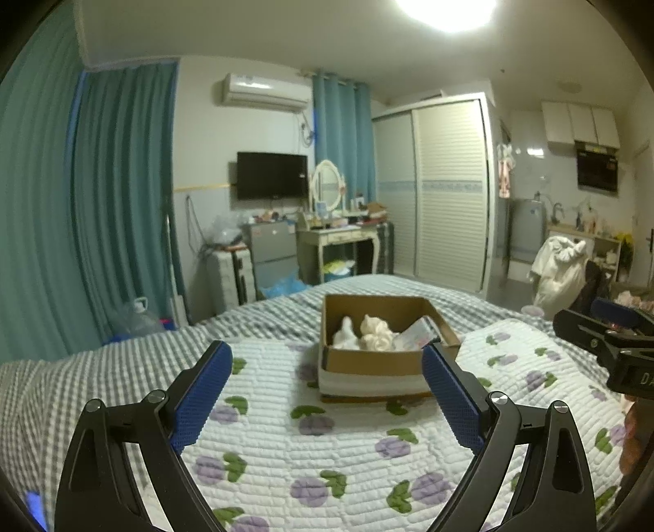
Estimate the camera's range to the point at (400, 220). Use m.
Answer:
2.73m.
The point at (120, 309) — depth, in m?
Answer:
1.41m.
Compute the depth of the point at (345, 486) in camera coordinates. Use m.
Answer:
0.22m.
